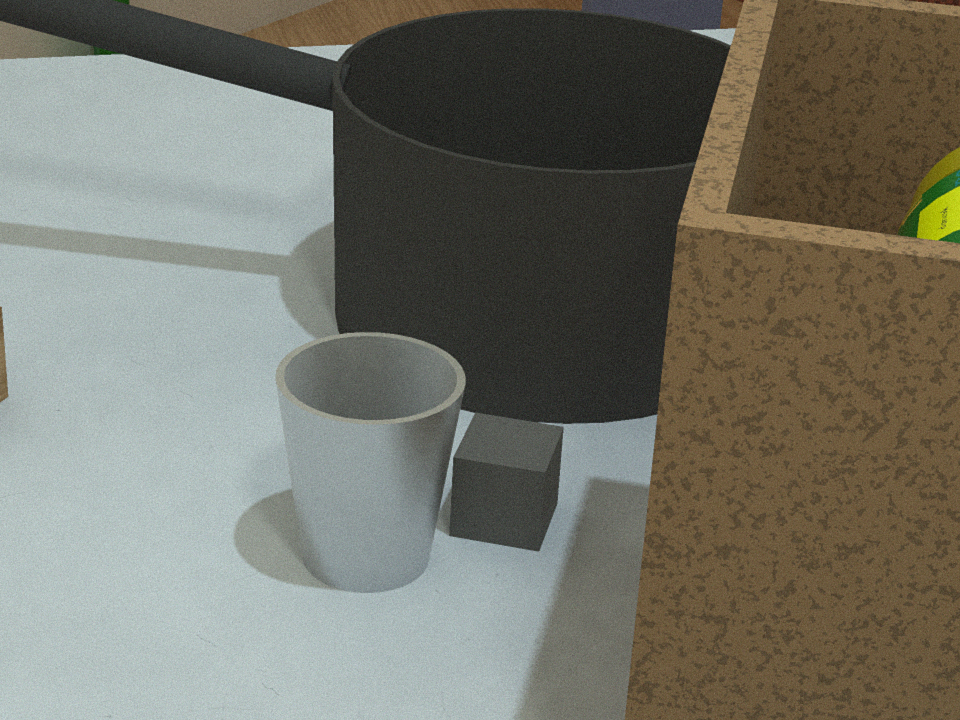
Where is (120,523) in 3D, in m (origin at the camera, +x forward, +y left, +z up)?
(0.748, 0.136, -0.062)

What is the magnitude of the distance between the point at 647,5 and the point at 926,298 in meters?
2.18

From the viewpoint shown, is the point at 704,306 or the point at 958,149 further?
the point at 958,149

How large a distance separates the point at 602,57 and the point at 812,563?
0.48m

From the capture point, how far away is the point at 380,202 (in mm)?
818

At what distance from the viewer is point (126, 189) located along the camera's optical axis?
1019 mm

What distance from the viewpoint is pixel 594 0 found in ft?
8.47

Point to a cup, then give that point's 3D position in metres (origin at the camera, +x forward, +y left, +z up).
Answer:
(368, 465), at (0.681, 0.038, -0.036)

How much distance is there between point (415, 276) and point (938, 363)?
366mm

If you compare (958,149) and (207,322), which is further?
(207,322)

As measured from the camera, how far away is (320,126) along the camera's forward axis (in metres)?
1.11

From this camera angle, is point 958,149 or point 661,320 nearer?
point 958,149

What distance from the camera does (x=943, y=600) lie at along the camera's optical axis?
51.1cm

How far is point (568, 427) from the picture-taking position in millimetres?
828

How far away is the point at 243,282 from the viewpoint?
93.2 centimetres

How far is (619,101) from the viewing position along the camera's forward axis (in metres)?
0.96

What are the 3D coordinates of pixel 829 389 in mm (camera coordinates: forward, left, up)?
(490, -87, -7)

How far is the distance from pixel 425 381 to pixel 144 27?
241 millimetres
